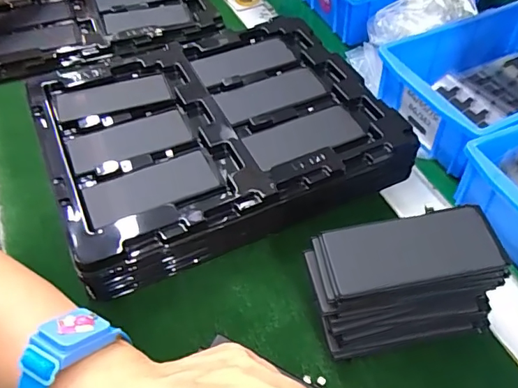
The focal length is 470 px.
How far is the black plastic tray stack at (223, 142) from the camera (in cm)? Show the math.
Edges: (70, 257), (410, 125)
Real span ~ 32.2 cm
Span in pixels = sqrt((410 - 70)**2 + (257 - 125)**2) = 365 px
Depth = focal length * real span / span in pixels = 470 * 32.2 / 365 = 41.5 cm
